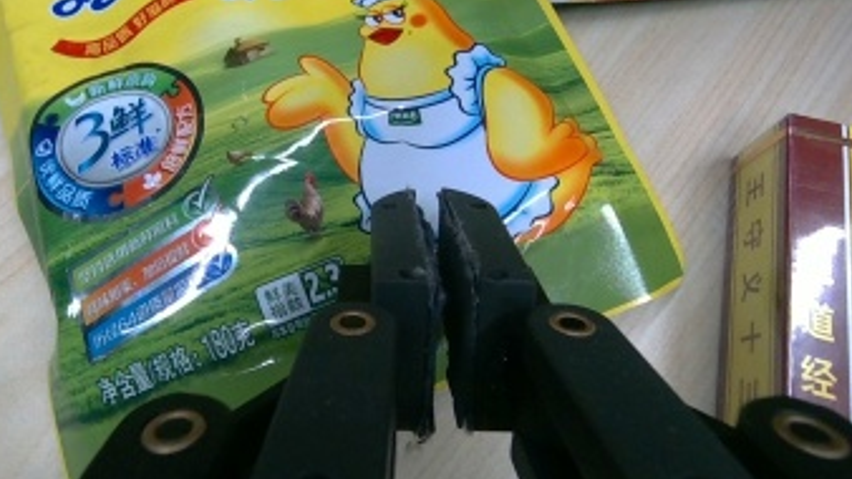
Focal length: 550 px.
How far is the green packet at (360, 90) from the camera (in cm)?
13.5
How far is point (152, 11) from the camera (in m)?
0.140
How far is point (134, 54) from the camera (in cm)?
13.5
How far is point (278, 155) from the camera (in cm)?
11.9
